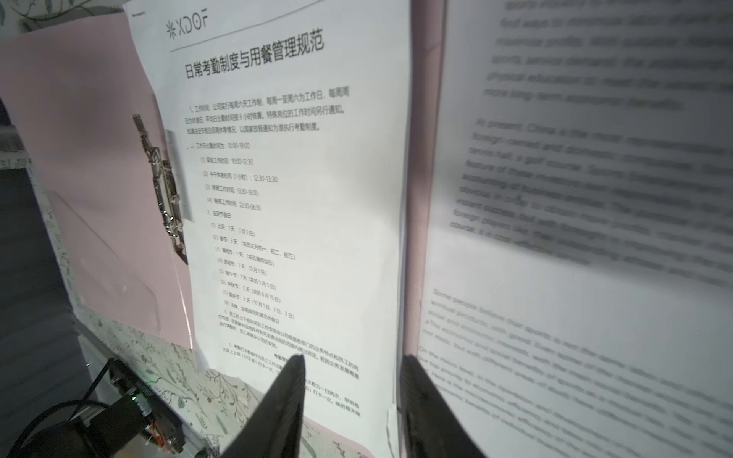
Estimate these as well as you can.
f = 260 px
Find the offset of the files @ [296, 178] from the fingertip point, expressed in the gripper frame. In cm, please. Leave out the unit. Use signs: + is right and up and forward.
(-3.2, 4.1, 8.7)
